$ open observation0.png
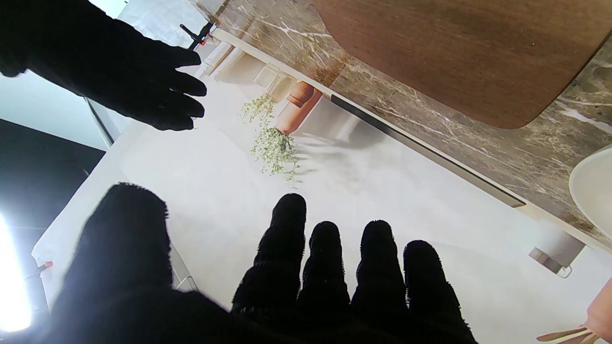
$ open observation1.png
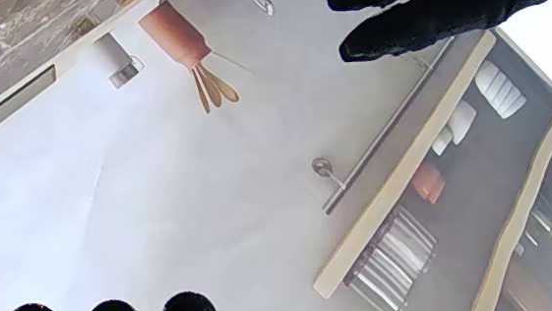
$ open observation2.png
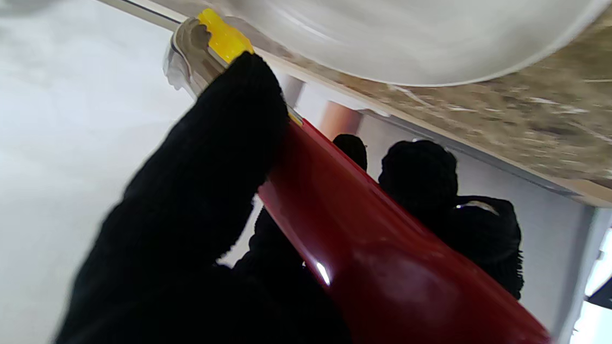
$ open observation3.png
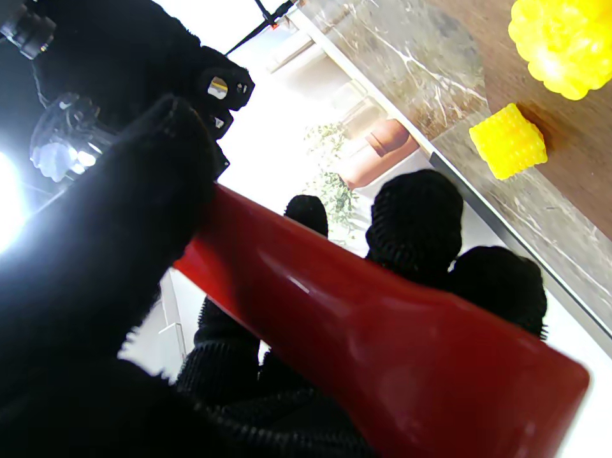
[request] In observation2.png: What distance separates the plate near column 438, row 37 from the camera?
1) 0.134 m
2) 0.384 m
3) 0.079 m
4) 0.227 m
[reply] 4
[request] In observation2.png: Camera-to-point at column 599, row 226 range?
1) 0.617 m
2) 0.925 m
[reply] 1
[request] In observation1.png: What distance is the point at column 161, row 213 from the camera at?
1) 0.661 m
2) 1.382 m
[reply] 1
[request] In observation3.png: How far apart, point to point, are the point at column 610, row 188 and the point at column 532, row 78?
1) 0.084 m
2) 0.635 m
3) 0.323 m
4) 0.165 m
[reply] 1
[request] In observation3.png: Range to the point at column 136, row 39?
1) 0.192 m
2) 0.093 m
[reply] 1
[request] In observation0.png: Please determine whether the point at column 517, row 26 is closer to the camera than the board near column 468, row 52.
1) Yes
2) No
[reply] 1
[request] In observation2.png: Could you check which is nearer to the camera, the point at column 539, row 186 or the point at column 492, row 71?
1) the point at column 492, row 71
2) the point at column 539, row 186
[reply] 1
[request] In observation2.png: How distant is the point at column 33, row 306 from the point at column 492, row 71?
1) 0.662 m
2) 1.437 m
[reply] 1
